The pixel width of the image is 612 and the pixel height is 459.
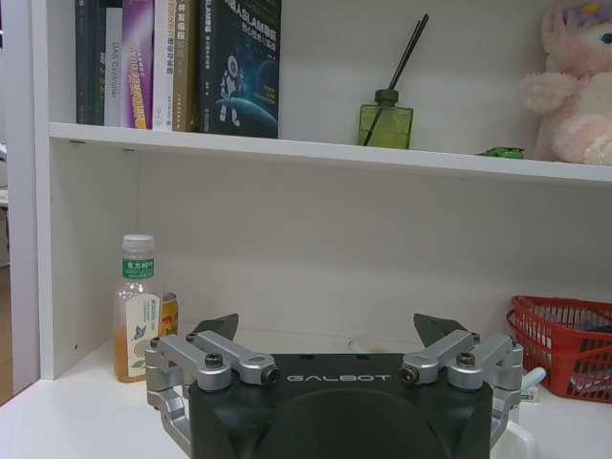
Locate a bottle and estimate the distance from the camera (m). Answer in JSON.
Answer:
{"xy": [137, 310], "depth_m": 0.506}

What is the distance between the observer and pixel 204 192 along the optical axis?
2.310ft

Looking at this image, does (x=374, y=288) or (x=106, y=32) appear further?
(x=374, y=288)

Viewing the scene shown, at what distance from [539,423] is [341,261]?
384 millimetres

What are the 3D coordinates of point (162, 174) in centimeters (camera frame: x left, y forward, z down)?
(27.2, 70.2, -11.5)

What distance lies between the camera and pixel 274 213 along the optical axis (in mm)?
705

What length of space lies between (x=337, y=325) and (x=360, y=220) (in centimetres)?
21.0

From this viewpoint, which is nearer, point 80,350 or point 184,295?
point 80,350

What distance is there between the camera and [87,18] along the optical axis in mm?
496

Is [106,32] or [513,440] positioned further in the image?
[106,32]

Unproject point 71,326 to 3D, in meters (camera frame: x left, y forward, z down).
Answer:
(0.342, 0.540, 0.131)

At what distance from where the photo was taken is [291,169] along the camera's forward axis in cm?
69.2

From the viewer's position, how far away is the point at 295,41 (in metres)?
0.658

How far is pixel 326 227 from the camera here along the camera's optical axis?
2.314 ft

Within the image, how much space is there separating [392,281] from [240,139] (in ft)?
1.380

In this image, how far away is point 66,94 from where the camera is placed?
487mm

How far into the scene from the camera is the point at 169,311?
0.597 metres

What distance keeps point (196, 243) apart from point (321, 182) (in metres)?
0.265
